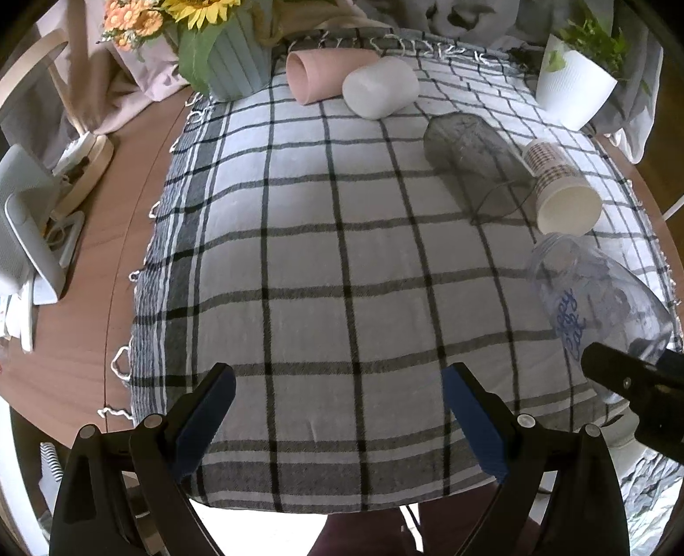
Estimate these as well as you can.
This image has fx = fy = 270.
Which is closer: the point at (503, 238), the point at (204, 441)? Reply in plain English.
Between the point at (204, 441) and the point at (503, 238), the nearer to the camera turns out to be the point at (204, 441).
is the point at (477, 357) further away than 7 centimeters from cam
Return a boolean.
true
How far is the point at (503, 238) from the point at (400, 150) (centimeters)? No need to be exact. Reply in plain English.
The real-world distance between the point at (503, 238) and the point at (400, 150) is approximately 13 centimeters.
If you measured from the camera, how much farther would the point at (400, 150) be than the point at (458, 475) (centimeters)? No need to be exact. Reply in plain English.
From the viewpoint, the point at (400, 150) is farther than the point at (458, 475) by approximately 11 centimeters.
